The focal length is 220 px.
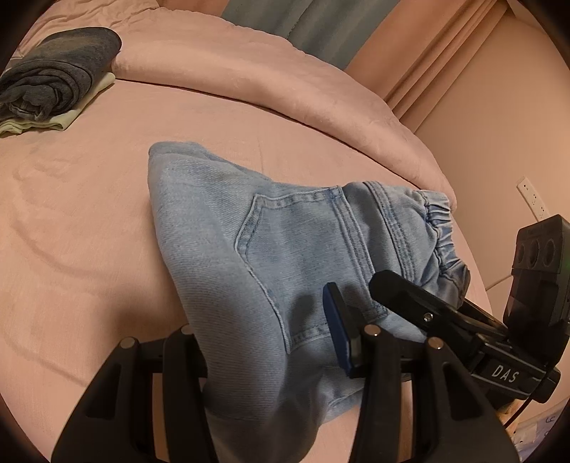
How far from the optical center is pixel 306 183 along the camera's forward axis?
0.28m

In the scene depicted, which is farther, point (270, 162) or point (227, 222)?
point (270, 162)

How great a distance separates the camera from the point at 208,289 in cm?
8.9

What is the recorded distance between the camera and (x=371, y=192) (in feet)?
0.52

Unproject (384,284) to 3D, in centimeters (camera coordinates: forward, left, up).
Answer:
(13.4, -6.7, -3.3)

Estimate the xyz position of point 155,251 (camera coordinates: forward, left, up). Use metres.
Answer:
(0.141, 0.095, -0.012)

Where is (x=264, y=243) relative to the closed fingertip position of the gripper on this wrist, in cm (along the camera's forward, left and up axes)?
(0.7, 1.2, 2.9)

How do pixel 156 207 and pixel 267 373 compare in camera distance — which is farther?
pixel 156 207

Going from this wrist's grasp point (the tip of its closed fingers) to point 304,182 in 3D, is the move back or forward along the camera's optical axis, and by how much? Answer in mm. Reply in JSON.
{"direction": "forward", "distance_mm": 145}

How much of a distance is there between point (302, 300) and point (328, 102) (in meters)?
0.37

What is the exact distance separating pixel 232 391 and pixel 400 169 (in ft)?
1.83

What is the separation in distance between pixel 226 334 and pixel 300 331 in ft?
0.18

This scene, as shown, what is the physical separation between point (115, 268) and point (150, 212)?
56mm

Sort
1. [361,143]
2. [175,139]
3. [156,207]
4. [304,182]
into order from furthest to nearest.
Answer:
[361,143]
[304,182]
[175,139]
[156,207]

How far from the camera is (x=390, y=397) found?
43 mm

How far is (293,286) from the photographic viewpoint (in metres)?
0.13

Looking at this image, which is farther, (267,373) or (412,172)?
(412,172)

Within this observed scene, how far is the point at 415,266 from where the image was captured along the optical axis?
15.2 centimetres

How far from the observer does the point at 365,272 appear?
146 mm

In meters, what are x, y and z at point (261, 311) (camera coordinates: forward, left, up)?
(0.094, 0.010, -0.035)

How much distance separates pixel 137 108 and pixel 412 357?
0.35 m

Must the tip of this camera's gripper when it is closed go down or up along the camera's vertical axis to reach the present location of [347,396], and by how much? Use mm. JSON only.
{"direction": "down", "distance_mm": 68}

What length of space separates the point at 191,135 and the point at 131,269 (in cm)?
17.4

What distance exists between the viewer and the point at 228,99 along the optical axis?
12.06 inches

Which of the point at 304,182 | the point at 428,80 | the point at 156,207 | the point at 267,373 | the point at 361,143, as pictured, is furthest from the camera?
the point at 428,80

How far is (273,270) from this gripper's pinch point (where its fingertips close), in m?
0.01

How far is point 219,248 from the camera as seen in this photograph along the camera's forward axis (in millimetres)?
105
